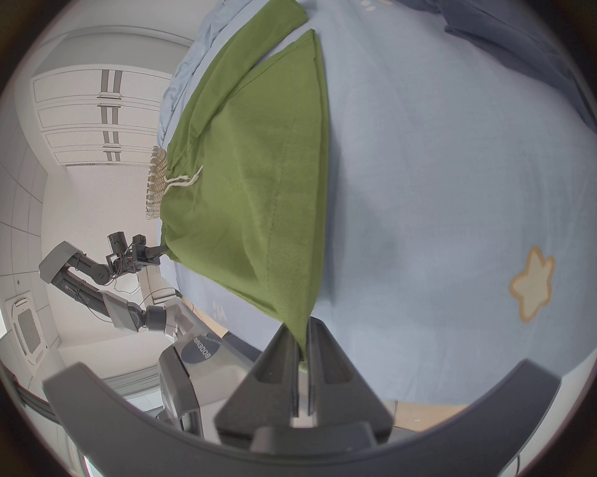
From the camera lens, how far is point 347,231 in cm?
9.4

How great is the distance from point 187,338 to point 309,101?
394 mm

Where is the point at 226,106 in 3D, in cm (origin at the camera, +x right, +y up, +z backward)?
(-8.9, 16.4, -15.5)

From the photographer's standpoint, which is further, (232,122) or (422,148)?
(232,122)

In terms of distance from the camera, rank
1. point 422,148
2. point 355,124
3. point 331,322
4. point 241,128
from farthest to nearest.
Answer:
point 241,128
point 331,322
point 355,124
point 422,148

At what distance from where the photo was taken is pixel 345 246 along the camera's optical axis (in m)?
0.096

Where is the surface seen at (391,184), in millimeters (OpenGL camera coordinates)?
(50, 29, -75)

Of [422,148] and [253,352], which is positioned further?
[253,352]

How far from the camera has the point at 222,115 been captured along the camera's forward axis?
0.168m

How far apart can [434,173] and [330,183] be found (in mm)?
59

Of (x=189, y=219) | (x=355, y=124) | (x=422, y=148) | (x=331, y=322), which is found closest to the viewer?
(x=422, y=148)

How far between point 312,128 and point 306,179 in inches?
1.50

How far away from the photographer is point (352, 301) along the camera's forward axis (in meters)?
0.096

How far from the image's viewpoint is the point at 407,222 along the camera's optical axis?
7.2 cm

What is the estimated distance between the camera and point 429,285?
0.067 metres

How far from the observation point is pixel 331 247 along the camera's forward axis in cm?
10.2

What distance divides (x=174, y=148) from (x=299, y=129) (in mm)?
357

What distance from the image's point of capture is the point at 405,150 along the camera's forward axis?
0.223 feet

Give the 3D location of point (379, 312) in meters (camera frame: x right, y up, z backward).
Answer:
(0.049, -0.044, -0.085)

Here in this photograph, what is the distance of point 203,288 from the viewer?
0.271 m

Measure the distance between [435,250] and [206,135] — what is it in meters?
0.309

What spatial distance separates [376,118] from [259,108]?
0.112m

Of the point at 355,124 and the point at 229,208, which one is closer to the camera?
the point at 355,124
